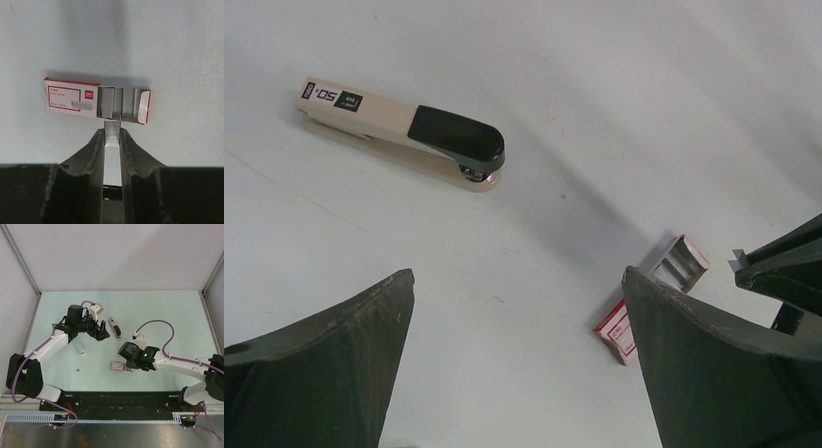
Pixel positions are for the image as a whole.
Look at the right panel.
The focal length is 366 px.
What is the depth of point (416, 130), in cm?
24.0
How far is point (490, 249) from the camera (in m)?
0.292
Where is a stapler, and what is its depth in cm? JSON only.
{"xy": [402, 133], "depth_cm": 24.0}
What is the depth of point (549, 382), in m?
0.288
